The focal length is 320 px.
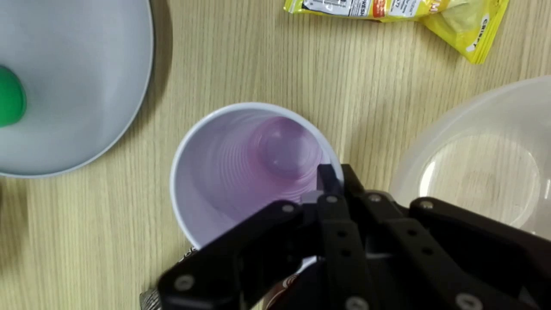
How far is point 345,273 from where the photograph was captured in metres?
0.079

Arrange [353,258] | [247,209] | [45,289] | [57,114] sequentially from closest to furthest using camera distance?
[353,258] < [247,209] < [57,114] < [45,289]

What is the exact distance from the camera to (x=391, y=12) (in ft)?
0.761

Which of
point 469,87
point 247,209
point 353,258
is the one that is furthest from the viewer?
point 469,87

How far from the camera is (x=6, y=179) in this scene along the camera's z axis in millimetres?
315

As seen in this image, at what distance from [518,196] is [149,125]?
340 millimetres

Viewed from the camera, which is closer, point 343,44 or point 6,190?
point 343,44

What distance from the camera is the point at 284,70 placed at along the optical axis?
0.272 m

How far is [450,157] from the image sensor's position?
278mm

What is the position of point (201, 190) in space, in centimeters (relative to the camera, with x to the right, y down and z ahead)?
(-4.2, 1.9, 17.3)

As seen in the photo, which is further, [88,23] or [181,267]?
[88,23]

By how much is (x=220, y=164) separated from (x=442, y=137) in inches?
7.76

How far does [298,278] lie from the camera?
0.090 m

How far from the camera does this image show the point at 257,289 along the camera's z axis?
10.5cm

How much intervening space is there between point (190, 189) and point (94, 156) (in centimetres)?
17.9

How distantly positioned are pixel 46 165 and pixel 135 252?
0.390 ft

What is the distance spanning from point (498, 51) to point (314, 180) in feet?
0.598

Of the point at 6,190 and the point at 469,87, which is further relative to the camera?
the point at 6,190

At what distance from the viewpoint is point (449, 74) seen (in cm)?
26.2

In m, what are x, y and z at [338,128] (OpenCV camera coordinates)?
(0.054, -0.024, 0.278)

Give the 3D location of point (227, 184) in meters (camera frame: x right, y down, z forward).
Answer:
(-0.031, 0.019, 0.196)

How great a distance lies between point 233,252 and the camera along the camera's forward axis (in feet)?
0.315

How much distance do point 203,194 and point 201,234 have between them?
23mm
